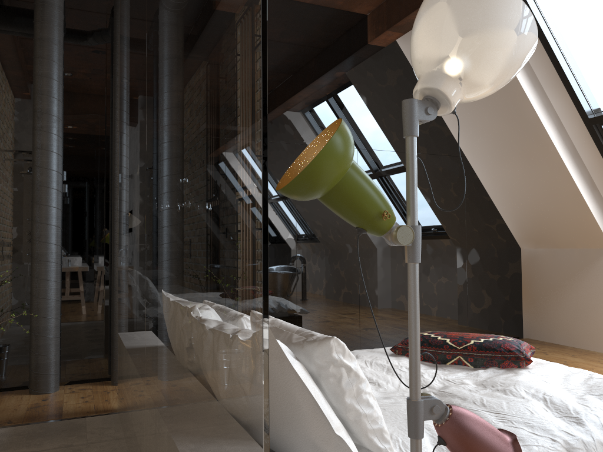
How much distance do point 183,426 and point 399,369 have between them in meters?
1.60

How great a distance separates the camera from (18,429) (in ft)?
9.85

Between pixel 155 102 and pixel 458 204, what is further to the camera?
pixel 458 204

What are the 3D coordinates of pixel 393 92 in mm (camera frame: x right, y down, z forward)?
(941, -1367, 5330)

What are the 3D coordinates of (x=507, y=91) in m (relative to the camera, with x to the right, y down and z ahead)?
(1.86, -1.21, 4.71)

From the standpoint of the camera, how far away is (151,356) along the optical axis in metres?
1.90

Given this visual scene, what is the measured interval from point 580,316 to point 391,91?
9.68 feet

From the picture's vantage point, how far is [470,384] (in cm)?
248

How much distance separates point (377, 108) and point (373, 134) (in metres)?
0.27

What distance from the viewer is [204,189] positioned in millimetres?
1136

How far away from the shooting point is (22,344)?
3910 mm

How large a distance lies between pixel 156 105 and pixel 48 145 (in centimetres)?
239

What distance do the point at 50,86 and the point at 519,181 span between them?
4343 millimetres

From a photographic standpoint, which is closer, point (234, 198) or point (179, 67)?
point (234, 198)

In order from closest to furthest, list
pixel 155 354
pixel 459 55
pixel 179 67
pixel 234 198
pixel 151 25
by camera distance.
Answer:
pixel 234 198 → pixel 459 55 → pixel 179 67 → pixel 155 354 → pixel 151 25

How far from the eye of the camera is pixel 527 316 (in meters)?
5.83

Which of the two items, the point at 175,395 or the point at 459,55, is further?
the point at 175,395

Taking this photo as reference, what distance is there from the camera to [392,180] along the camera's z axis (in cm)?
528

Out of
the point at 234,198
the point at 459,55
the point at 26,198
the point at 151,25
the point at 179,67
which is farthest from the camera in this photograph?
the point at 26,198

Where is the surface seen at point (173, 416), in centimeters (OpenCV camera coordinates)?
(-36, 53, 146)

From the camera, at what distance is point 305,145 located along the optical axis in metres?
4.91

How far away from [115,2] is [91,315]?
97.0 inches

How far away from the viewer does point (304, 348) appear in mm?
1602
